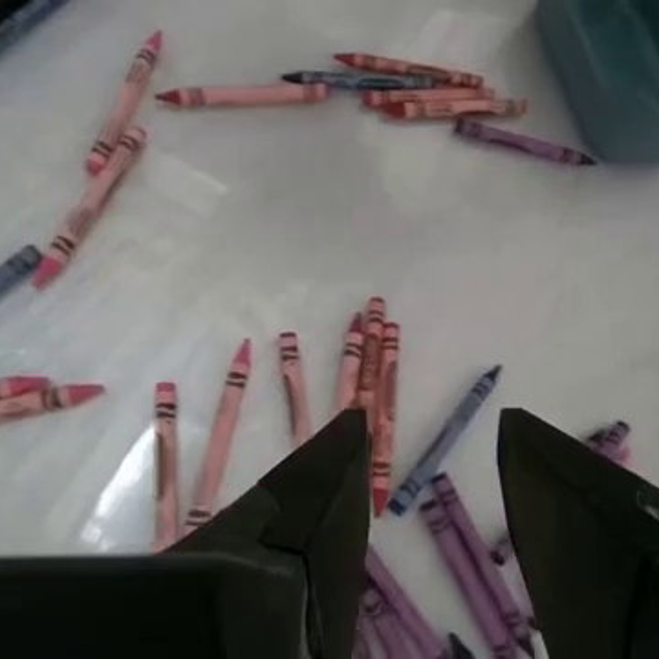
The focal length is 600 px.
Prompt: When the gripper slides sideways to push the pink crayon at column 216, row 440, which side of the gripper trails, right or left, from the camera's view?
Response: Right

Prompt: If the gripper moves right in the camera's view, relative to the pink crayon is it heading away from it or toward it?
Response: Away from it

